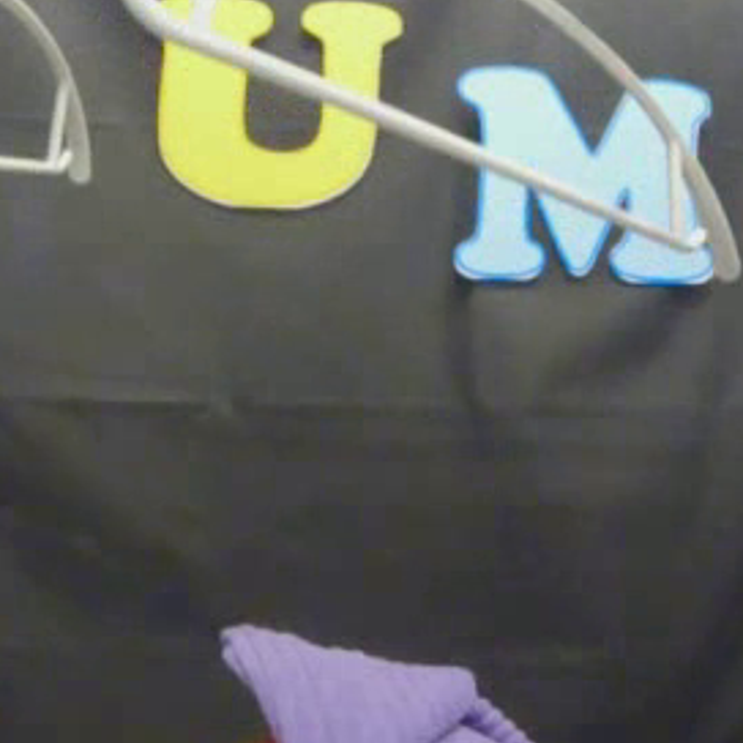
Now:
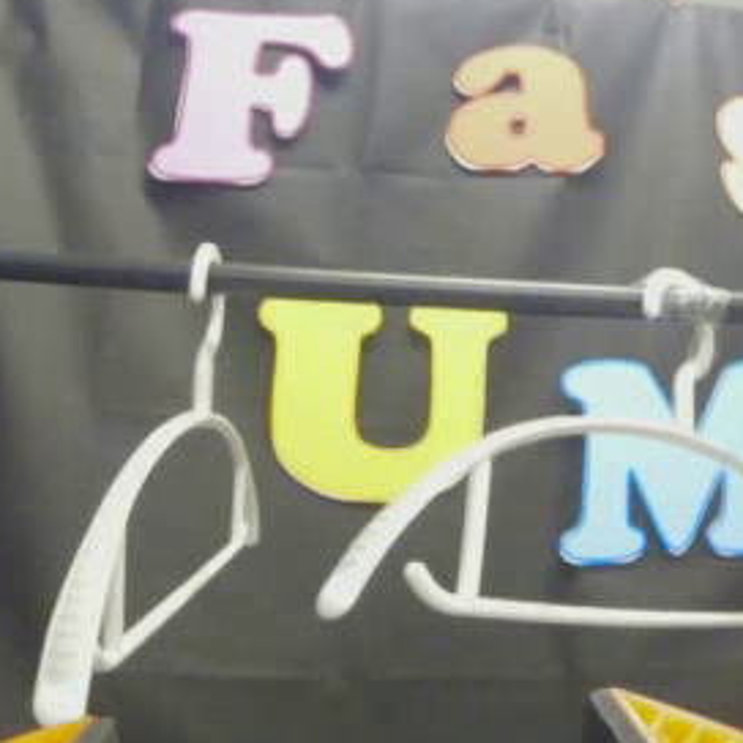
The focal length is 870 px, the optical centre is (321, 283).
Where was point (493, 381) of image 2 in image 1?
[386, 83]
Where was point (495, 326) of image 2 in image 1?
[390, 28]
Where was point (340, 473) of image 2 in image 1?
[228, 179]
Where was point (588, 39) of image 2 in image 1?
out of view
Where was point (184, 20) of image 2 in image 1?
out of view
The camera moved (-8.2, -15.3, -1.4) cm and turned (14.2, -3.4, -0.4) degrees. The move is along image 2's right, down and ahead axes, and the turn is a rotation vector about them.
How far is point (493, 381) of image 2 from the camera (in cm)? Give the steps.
In image 1: (386, 83)
Lens distortion: too large to triangulate
Depth by eye ≈ 116.7 cm
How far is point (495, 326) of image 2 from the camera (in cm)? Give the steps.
In image 1: (390, 28)
Lens distortion: too large to triangulate
Depth by eye ≈ 119.5 cm
